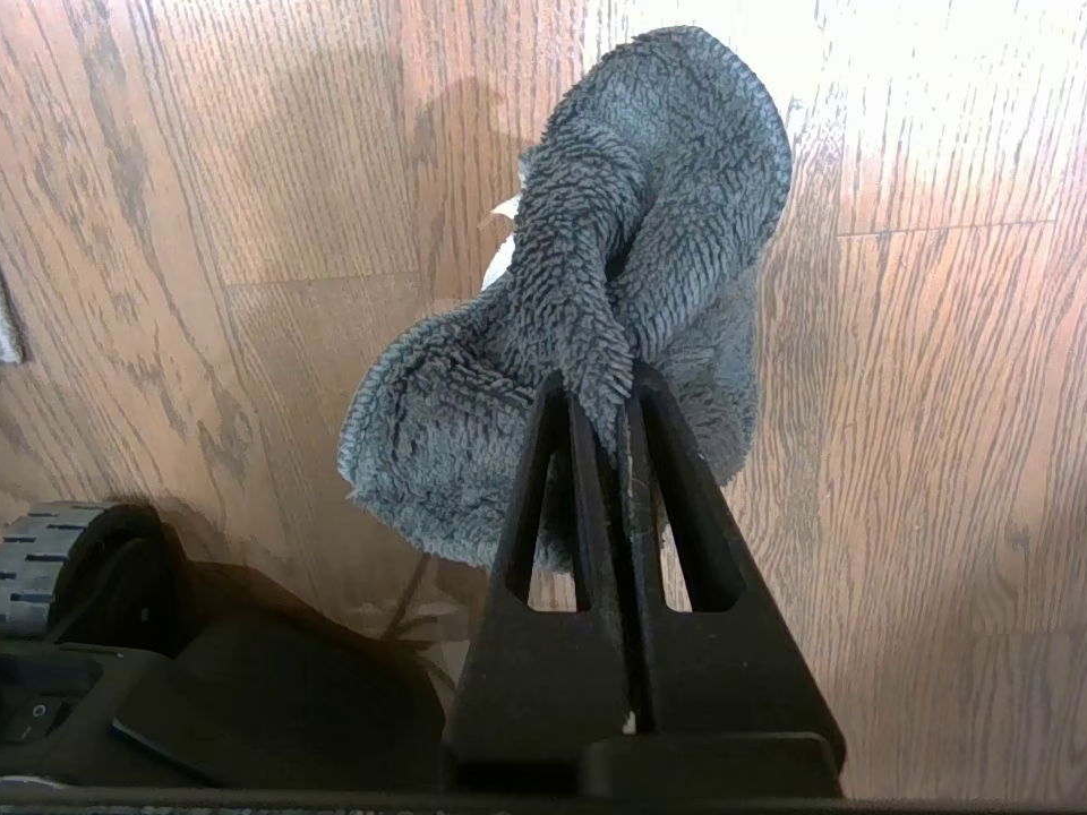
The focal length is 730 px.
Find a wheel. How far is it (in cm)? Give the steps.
Pixel: (44, 562)
Edges: (16, 521), (82, 599)
Size in pixels = √((82 - 16)² + (599 - 521)²) = 102 px
True size ≈ 6.4 cm
Depth = focal length · true size / size in pixels = 730 · 6.4 / 102 = 45.8 cm
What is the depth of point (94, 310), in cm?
47.8
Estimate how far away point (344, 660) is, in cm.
54.3
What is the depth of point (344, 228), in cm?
45.0
